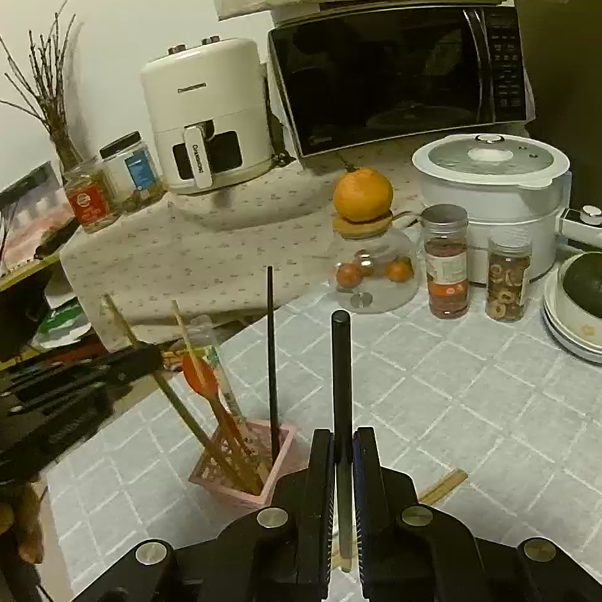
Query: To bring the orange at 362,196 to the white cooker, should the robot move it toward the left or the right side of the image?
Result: Right.
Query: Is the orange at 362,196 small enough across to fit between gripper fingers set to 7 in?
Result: Yes.
